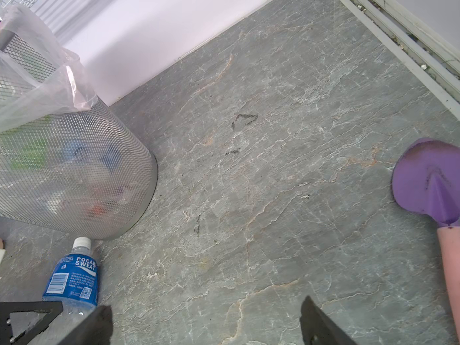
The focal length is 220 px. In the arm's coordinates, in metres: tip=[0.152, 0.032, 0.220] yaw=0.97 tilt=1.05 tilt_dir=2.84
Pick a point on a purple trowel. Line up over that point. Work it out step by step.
Purple trowel: pixel (441, 185)
Where the gripper would land: (287, 320)
Gap right in the picture ≈ 0.173 m
Gap up in the picture ≈ 0.109 m
Picture right, in the arm's axes = (cos(yaw), sin(yaw)) = (cos(0.97), sin(0.97)) = (0.565, 0.825)
Picture up, in the arm's axes = (-sin(yaw), cos(yaw)) = (-0.825, 0.565)
Move = gap right × picture right + gap up × picture up = 0.173 × (0.565, 0.825) + 0.109 × (-0.825, 0.565) = (0.008, 0.204) m
Goal = tip + move = (0.152, 0.032) + (0.008, 0.204) = (0.160, 0.236) m
Distance to move = √(0.008² + 0.204²) = 0.204 m
Lined up to begin with (within 0.02 m)? 0.204 ≥ 0.02, so no
